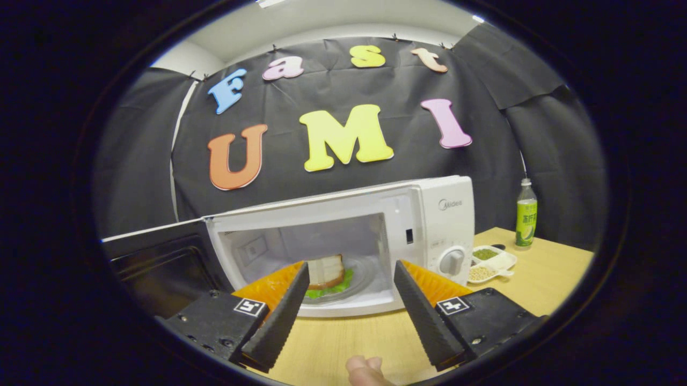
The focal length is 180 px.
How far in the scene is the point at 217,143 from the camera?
60.9cm

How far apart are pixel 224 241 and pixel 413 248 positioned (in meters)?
0.30

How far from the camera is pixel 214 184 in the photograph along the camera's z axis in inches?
23.61

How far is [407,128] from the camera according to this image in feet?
2.06

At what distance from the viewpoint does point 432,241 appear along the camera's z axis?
0.599ft

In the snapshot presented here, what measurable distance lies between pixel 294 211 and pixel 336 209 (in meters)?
0.05

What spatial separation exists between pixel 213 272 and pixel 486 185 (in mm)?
1409

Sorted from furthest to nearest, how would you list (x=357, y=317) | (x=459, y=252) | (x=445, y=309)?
(x=357, y=317) → (x=459, y=252) → (x=445, y=309)

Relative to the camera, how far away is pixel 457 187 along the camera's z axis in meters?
0.18

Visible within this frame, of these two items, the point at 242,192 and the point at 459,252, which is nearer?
the point at 459,252

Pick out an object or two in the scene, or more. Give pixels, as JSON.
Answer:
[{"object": "layered sandwich", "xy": [326, 273]}]

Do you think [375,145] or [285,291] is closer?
[285,291]

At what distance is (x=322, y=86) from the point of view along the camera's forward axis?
0.65 metres

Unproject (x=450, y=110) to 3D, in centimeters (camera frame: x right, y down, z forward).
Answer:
(50.5, -45.9, 59.7)

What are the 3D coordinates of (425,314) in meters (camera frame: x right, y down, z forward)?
(0.045, 0.073, 0.063)

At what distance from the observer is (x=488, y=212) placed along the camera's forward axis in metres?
0.60

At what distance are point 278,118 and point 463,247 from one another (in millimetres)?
784

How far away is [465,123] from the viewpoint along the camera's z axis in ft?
1.96
